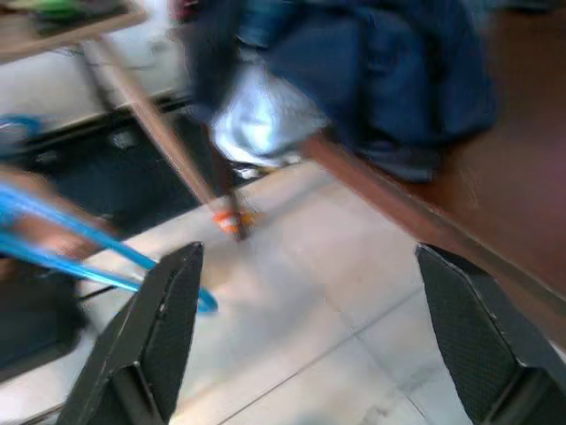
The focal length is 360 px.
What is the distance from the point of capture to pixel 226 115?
1.178ft

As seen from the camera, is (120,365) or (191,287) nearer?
(120,365)

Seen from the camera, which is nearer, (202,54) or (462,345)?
(462,345)

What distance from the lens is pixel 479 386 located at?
7.6 centimetres

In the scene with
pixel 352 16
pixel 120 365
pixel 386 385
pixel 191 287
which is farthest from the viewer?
pixel 386 385

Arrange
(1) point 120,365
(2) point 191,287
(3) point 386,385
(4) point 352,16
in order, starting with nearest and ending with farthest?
(1) point 120,365 → (2) point 191,287 → (4) point 352,16 → (3) point 386,385

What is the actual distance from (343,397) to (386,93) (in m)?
0.756

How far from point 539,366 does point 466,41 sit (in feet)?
0.951

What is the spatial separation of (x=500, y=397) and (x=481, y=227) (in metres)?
0.234

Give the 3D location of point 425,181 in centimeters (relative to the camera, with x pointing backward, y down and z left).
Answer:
(-31.9, -2.3, -13.0)

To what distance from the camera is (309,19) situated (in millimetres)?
292

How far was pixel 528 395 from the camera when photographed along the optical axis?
0.212ft

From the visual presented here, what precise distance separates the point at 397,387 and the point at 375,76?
77.9cm

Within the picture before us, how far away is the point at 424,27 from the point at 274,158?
0.178 m

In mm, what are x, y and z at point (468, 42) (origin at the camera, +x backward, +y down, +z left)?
(-281, -131, -150)

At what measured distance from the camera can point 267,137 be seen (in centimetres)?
33.8

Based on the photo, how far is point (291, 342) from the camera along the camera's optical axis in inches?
36.83

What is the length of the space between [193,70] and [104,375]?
13.11 inches

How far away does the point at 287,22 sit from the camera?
0.309 meters

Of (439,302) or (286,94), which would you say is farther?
(286,94)

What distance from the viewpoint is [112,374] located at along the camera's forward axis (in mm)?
65

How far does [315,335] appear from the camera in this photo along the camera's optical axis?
0.943 meters

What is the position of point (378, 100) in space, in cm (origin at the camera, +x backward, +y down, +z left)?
(-30.2, -9.1, -8.3)
